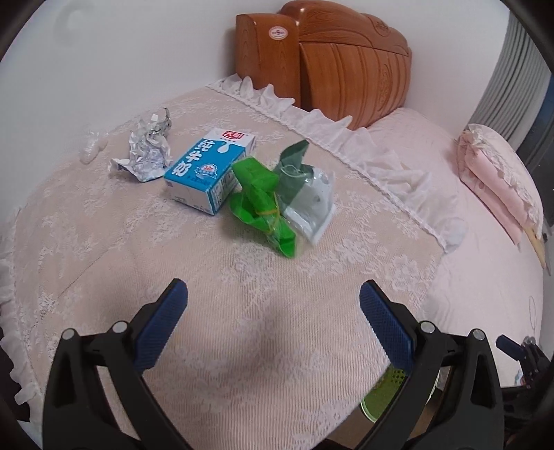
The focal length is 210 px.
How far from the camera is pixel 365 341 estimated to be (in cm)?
16.2

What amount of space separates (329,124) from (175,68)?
0.361 meters

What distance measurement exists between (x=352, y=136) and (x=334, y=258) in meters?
0.215

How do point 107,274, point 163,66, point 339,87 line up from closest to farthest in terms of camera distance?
point 107,274 < point 163,66 < point 339,87

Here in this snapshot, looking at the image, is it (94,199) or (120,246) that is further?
(94,199)

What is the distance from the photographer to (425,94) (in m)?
1.094

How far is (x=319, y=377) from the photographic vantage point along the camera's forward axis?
145 millimetres

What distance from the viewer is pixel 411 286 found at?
0.191 meters

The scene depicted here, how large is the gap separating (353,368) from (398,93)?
143.7cm

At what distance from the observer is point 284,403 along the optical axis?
13.1cm

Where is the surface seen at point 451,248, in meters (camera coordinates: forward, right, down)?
(0.223, 0.253, 0.032)

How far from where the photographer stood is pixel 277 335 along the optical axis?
0.165 meters

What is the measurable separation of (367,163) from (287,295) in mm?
218

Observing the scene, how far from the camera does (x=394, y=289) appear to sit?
0.619 feet

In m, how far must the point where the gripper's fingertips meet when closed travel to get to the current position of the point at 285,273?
0.069

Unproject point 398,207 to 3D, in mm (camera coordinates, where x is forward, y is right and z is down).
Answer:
(246, 166, -24)

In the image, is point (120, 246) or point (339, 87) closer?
point (120, 246)

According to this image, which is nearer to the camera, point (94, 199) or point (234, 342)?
point (234, 342)

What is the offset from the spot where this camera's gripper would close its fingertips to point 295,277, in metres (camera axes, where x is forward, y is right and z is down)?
(0.066, 0.022, 0.014)

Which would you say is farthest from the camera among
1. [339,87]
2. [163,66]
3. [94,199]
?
[339,87]

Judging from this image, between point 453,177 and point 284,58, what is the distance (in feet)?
3.522

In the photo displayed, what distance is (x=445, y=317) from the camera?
1.466 ft

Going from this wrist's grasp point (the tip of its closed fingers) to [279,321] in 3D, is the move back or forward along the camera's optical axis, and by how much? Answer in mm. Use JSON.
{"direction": "forward", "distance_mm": 42}

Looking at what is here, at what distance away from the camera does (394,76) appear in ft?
2.652

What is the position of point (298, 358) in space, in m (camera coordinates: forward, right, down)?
(0.155, 0.022, 0.112)

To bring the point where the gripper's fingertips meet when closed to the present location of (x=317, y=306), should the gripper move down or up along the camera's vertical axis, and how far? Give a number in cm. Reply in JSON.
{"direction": "down", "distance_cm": 3.8}

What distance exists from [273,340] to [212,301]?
0.064 meters
